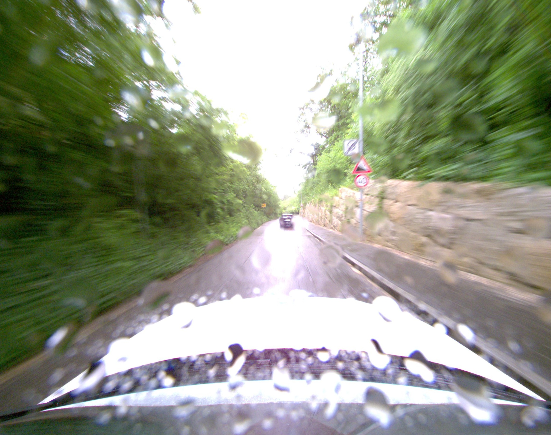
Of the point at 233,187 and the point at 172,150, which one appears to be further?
the point at 233,187

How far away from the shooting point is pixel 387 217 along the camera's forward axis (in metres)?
7.97

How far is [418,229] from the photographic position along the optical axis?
5.98m

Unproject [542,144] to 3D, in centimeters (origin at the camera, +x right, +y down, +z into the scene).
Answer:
(540, -145, 429)

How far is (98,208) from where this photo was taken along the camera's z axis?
507 centimetres

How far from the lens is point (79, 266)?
140 inches

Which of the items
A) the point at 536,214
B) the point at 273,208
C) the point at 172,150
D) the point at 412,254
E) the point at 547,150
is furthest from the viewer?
the point at 273,208

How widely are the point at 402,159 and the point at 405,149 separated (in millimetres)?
888

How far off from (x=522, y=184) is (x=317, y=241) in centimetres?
891

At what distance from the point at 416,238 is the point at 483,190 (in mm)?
2263

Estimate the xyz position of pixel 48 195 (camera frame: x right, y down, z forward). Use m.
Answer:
(-3.93, -0.39, 4.04)

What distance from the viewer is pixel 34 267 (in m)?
3.01

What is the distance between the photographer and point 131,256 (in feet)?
15.1

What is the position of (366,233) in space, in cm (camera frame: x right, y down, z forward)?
(399, 67, 964)

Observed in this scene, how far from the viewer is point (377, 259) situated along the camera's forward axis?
19.9ft

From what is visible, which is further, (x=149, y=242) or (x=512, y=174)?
(x=149, y=242)

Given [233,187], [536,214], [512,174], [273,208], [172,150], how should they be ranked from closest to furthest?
1. [536,214]
2. [512,174]
3. [172,150]
4. [233,187]
5. [273,208]

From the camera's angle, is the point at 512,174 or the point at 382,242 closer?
the point at 512,174

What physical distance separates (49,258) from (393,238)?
819 cm

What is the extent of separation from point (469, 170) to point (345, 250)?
416cm

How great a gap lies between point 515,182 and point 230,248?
8933mm

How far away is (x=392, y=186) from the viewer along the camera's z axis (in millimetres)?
7892

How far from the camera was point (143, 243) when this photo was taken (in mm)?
5186
